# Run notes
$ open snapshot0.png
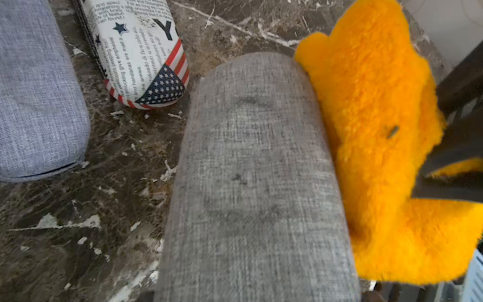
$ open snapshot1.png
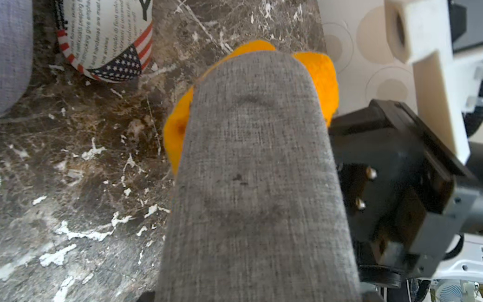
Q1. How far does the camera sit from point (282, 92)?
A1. 13.4 centimetres

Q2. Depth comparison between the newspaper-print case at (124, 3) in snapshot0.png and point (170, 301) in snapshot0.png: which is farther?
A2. The newspaper-print case at (124, 3) in snapshot0.png

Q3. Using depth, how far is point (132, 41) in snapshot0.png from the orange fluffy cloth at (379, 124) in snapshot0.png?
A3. 16.5 centimetres

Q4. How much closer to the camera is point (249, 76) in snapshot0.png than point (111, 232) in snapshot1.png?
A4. 7.8 centimetres

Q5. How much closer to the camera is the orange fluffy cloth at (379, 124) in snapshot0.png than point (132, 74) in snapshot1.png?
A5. 10.2 centimetres

